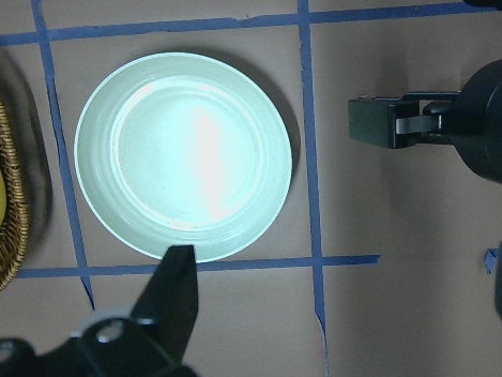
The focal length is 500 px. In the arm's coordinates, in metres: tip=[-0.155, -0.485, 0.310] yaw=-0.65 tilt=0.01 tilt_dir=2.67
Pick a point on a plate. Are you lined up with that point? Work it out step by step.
Plate: pixel (183, 148)
Spot straight below the gripper: (332, 108)
Gap right in the image ≈ -0.139 m
Gap up in the image ≈ -0.035 m
Image right, in the arm's axes = (cos(yaw), sin(yaw)) = (cos(-0.65), sin(-0.65)) = (0.796, -0.605)
Image up, in the arm's axes = (-sin(yaw), cos(yaw)) = (0.605, 0.796)
Move = gap right * image right + gap up * image up = -0.139 * (0.796, -0.605) + (-0.035) * (0.605, 0.796) = (-0.132, 0.056) m
New position = tip + move = (-0.155, -0.485) + (-0.132, 0.056) = (-0.287, -0.429) m
Distance to move = sqrt((-0.132)^2 + 0.056^2) = 0.143 m
Lined up (within 0.02 m)? 0.143 >= 0.02, so no
